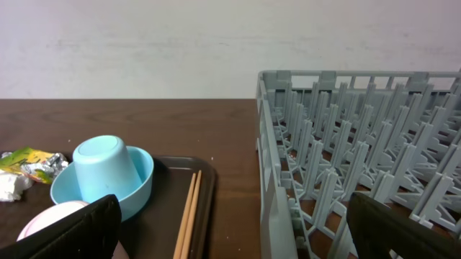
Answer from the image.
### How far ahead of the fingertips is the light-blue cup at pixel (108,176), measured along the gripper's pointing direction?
Around 146 mm.

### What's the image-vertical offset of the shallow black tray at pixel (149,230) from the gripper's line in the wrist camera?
Down by 155 mm.

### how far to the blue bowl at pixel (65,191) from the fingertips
Around 277 mm.

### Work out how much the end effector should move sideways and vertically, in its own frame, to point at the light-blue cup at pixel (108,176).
Left by 138 mm; down by 90 mm.

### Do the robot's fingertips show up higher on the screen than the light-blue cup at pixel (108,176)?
No.

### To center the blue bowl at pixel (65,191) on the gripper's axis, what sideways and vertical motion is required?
Left by 200 mm; down by 116 mm.

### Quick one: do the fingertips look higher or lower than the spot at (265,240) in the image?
Higher.

